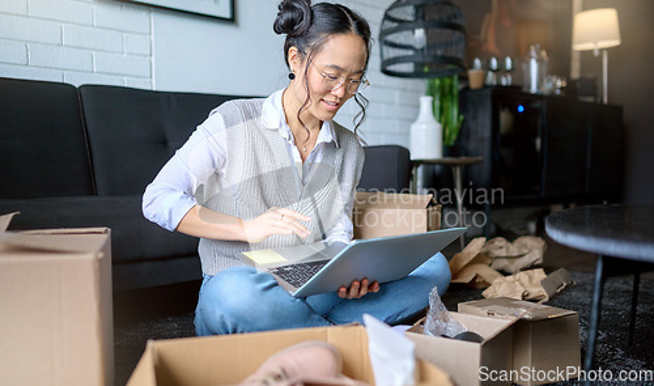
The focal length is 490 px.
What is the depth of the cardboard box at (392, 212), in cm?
150.2
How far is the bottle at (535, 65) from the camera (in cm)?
359.4
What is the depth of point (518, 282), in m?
1.796
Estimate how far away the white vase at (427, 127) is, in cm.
275.2
